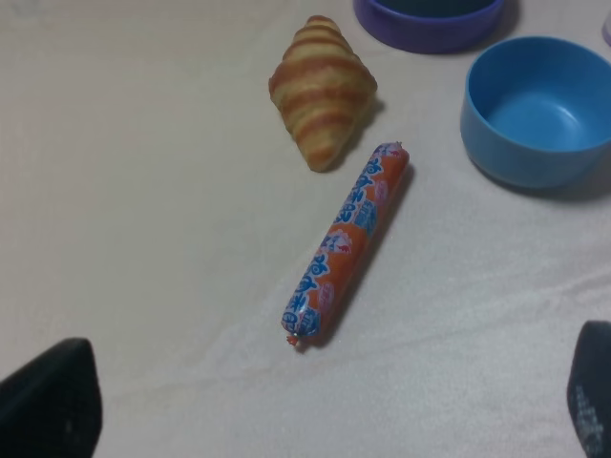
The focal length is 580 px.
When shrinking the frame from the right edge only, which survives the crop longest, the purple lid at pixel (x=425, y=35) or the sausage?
The sausage

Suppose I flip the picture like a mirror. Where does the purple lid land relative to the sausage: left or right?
Left

